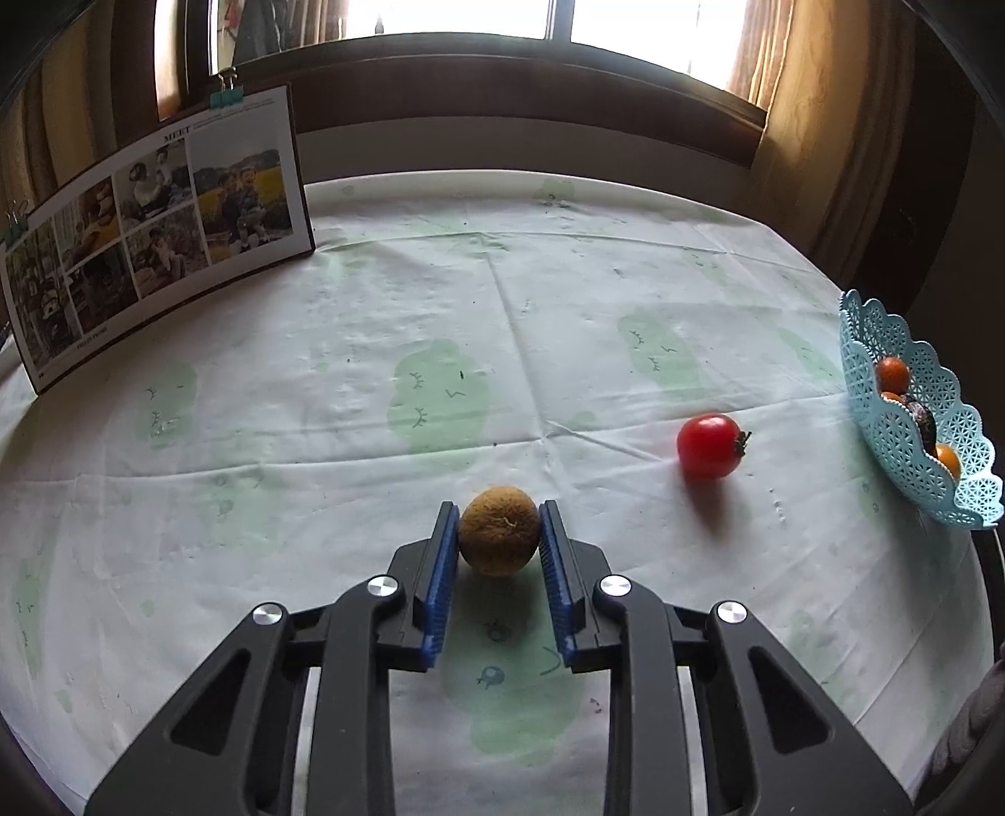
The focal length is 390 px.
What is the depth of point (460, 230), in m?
0.28
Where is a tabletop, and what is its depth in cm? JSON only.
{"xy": [566, 301], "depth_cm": 22.2}
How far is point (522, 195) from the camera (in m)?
0.33
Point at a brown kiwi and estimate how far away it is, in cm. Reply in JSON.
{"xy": [498, 530], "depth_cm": 10.7}
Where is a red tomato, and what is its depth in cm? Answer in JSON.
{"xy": [710, 444], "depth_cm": 13.6}
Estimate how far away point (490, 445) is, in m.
0.15
